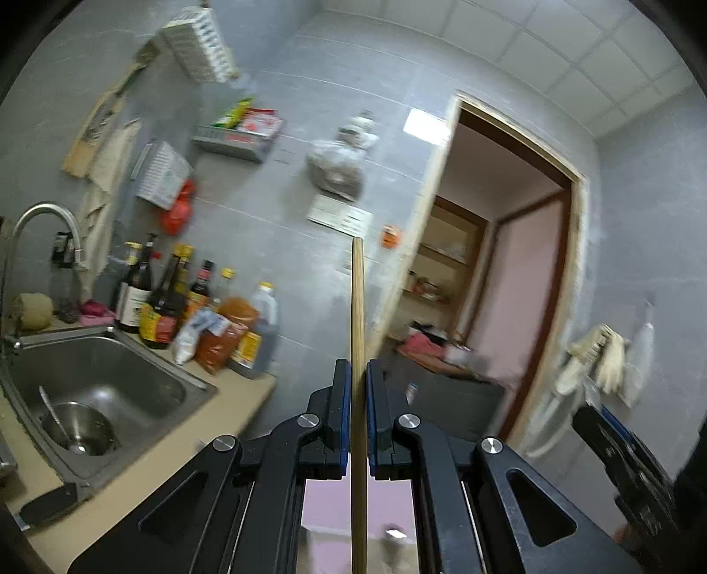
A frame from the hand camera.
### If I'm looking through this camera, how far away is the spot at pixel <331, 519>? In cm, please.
27.2

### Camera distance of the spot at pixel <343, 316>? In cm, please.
76.9

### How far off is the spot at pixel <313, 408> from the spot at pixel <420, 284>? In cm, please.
212.5

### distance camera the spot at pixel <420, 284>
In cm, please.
213.6

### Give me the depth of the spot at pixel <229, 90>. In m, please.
0.660

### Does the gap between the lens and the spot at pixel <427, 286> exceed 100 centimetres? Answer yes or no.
Yes

